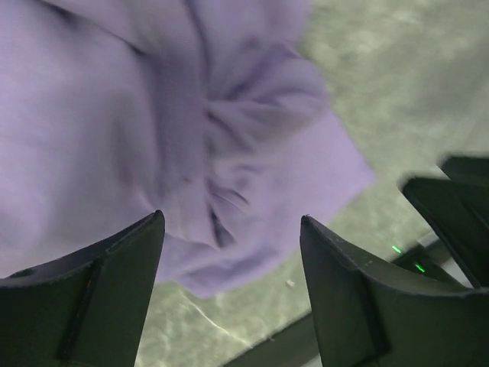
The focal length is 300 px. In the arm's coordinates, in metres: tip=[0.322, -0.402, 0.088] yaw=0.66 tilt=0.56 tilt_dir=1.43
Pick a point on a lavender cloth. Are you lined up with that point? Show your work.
Lavender cloth: pixel (184, 108)
Going straight down, the gripper lands at: (209, 188)
Offset right in the image ≈ -0.010 m
Offset up in the image ≈ 0.048 m
Image right, in the arm's axes = (cos(yaw), sin(yaw)) = (cos(0.66), sin(0.66)) = (0.790, 0.613)
Image up, in the arm's axes = (-sin(yaw), cos(yaw)) = (-0.613, 0.790)
Move = offset right × image right + offset up × image up = -0.010 × (0.790, 0.613) + 0.048 × (-0.613, 0.790) = (-0.037, 0.032) m
Goal = tip + move = (0.322, -0.402) + (-0.037, 0.032) = (0.285, -0.370) m
Length of the move = √((-0.037)² + 0.032²) = 0.049 m
Lined up (within 0.02 m)? 0.049 ≥ 0.02, so no
